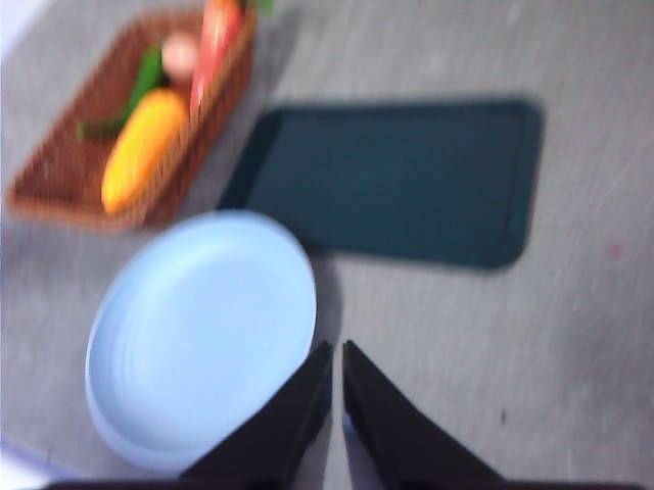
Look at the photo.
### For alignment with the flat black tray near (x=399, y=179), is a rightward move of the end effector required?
Yes

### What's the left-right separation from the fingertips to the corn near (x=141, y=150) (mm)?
177 mm to the left

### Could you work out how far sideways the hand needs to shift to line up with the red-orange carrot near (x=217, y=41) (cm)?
11.6 cm to the left

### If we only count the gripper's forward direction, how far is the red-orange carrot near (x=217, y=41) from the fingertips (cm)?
About 39.3 cm

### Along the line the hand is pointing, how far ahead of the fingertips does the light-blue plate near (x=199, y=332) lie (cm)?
About 22.2 cm

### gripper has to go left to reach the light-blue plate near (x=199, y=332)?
Yes

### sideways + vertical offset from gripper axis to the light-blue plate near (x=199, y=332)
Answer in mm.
111 mm to the left and 132 mm down

